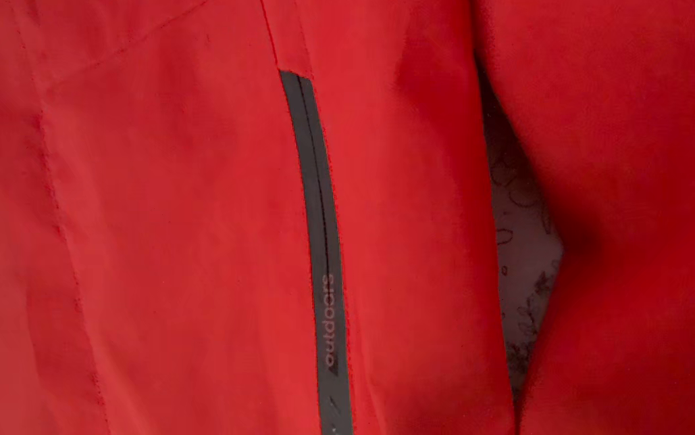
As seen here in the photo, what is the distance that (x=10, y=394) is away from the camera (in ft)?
0.838

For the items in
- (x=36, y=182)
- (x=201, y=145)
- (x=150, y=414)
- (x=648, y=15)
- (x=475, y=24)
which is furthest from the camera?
(x=36, y=182)

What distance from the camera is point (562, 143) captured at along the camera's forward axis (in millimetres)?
89

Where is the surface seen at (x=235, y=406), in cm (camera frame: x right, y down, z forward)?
(-3.6, 6.0, 15.9)

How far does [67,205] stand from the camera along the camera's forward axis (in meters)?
0.205

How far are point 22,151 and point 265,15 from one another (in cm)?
13.8

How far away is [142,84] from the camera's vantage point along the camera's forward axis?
16.8 cm

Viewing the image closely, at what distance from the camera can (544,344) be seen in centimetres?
9.3

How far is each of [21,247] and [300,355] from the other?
151mm

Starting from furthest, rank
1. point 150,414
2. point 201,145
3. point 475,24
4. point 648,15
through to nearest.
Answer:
point 150,414 → point 201,145 → point 475,24 → point 648,15

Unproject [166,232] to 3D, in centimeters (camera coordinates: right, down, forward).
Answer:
(-5.8, 0.6, 16.9)

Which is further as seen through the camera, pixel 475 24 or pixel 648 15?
pixel 475 24

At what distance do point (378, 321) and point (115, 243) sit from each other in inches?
4.75

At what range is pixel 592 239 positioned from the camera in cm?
9.1

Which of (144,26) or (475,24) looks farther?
(144,26)

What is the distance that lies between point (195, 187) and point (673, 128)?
0.134 m

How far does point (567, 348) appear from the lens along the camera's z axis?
0.284 ft

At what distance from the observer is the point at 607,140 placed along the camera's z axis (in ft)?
0.270

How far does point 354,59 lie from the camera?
0.106 meters

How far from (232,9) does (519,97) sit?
0.088 m

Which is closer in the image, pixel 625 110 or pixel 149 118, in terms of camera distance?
pixel 625 110

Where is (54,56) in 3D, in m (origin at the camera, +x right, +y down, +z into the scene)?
(-0.100, -0.051, 0.196)

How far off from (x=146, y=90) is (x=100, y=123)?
0.028m
